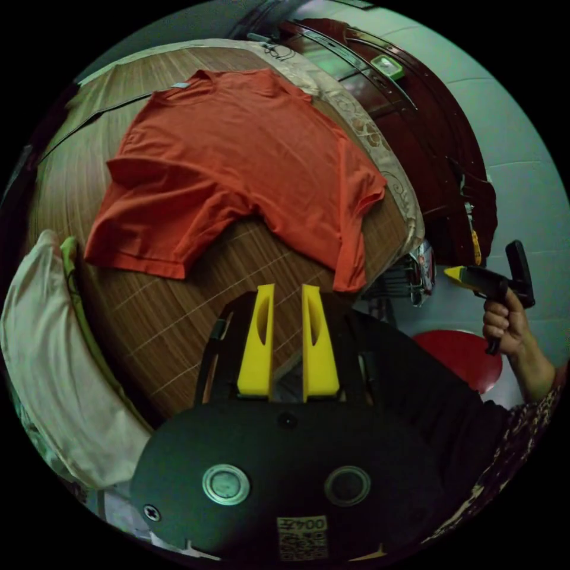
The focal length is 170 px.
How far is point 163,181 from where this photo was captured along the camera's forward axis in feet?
0.825

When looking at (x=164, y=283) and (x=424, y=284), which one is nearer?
(x=164, y=283)

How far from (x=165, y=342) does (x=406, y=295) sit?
61.45 inches

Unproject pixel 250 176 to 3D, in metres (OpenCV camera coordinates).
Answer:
(-0.097, -0.304, 0.380)

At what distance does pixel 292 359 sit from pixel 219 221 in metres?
0.366

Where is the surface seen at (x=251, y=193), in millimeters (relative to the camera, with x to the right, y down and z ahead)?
(-87, -240, 372)

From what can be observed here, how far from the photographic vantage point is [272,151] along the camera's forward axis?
1.366ft

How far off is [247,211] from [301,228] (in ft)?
0.520

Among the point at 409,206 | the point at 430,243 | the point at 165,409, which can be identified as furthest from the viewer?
the point at 430,243

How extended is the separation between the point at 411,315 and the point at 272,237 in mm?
2321

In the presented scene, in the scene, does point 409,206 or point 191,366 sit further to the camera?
point 409,206

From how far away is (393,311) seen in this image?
209.5 cm

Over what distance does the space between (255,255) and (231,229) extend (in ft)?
0.267

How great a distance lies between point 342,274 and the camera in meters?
0.470

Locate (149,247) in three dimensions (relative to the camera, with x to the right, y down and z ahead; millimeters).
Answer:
(-269, -83, 256)

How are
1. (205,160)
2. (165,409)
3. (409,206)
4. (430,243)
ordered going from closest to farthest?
1. (165,409)
2. (205,160)
3. (409,206)
4. (430,243)

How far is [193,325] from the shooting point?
0.993 ft

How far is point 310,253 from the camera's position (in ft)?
1.467

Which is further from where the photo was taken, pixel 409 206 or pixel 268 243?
pixel 409 206

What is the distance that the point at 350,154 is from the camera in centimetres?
61.0

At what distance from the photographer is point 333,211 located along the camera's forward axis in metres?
0.523

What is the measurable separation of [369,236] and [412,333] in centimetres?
215.8

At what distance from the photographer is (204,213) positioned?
294 millimetres
